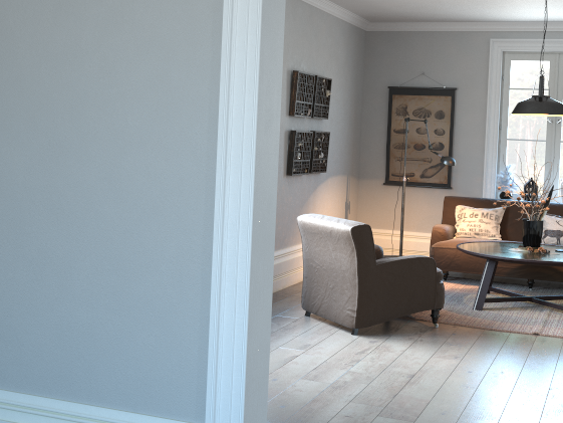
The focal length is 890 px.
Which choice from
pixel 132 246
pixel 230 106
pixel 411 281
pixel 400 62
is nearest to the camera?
pixel 230 106

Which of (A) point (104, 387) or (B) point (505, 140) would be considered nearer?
(A) point (104, 387)

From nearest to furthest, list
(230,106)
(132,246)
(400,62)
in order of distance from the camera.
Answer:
1. (230,106)
2. (132,246)
3. (400,62)

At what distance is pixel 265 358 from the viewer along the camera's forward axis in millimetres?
3291

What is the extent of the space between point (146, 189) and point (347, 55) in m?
6.74

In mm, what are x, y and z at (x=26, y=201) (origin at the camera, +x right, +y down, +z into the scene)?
(-980, -39, 3421)

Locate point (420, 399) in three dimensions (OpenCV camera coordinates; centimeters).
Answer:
(75, 101, 489)

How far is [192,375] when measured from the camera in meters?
3.21

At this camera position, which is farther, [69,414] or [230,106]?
[69,414]

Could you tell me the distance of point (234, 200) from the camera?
309 cm

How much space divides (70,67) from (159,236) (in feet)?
2.38

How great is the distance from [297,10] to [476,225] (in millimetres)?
2894

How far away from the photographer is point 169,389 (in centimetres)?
325

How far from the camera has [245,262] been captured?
3094 mm

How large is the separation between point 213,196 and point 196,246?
0.63 feet

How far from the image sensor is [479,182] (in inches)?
391

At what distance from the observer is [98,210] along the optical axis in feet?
10.9

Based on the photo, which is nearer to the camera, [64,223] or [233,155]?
[233,155]

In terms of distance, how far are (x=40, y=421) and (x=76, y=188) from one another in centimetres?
89

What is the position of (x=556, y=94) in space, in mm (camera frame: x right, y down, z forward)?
(2983, -1263, 9601)

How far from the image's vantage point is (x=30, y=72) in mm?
3381

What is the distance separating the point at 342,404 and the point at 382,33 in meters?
6.33

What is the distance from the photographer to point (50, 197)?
11.1 feet
